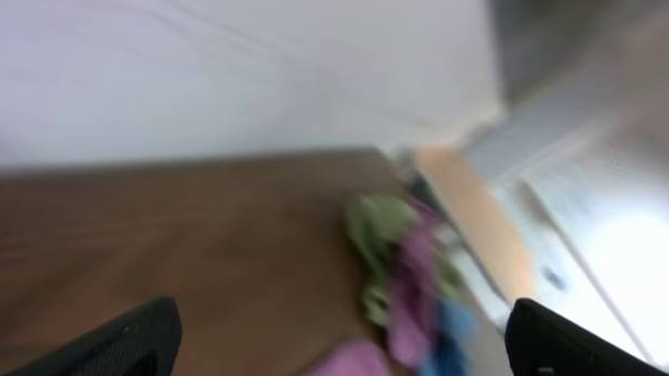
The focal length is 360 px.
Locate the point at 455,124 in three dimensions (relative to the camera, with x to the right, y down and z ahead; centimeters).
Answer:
(52.0, -27.3, 152.0)

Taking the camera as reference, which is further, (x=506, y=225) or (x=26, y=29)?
(x=506, y=225)

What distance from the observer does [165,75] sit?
285 mm

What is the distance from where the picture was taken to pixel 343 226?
0.589m

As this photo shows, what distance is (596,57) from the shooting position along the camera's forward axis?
6.274 feet

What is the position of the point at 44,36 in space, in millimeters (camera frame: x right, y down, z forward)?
(-165, -86, 204)

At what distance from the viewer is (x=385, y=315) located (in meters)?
0.501

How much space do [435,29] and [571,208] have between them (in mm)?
3304

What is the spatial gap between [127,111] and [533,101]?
10.781 ft

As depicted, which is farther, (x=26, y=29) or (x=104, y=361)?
(x=26, y=29)

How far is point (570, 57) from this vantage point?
169.4 centimetres

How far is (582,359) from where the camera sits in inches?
2.57

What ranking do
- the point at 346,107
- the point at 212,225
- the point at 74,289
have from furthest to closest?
the point at 346,107 → the point at 212,225 → the point at 74,289

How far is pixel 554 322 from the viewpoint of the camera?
76 millimetres

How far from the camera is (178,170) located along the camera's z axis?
0.373 m

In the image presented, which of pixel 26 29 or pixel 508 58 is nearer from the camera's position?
pixel 26 29

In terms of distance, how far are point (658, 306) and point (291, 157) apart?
3.834 metres

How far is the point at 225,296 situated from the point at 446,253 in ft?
1.498

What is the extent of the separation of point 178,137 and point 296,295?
8.41 inches

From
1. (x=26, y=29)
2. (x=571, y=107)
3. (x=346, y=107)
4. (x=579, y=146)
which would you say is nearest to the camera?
(x=26, y=29)

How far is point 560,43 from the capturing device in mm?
1284

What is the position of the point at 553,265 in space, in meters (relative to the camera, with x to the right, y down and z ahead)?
(2.028, 0.722, 3.238)

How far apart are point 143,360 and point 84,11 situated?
0.214m
